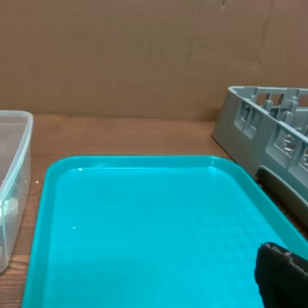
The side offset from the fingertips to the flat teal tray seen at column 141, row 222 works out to 2.0 cm right.
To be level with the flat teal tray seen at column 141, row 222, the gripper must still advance 19.8 cm.
